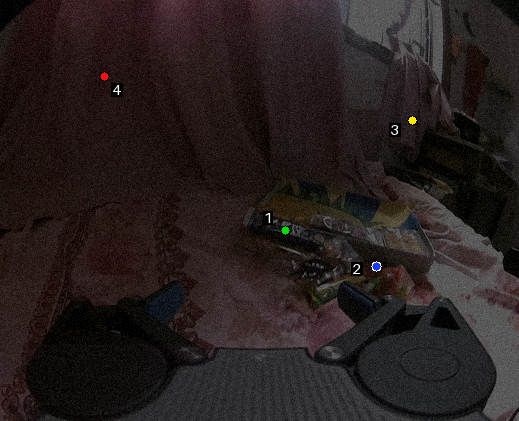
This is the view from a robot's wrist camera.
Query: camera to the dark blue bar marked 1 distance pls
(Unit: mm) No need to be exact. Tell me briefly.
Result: Depth: 353 millimeters.
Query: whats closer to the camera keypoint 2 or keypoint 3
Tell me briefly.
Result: Keypoint 2 is closest.
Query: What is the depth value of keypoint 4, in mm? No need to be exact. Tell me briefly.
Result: Maybe 401 millimeters.
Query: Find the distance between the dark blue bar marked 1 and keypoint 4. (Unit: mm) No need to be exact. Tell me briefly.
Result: About 554 millimeters, straight-line.
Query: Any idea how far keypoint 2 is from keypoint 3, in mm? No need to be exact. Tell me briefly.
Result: About 749 millimeters.
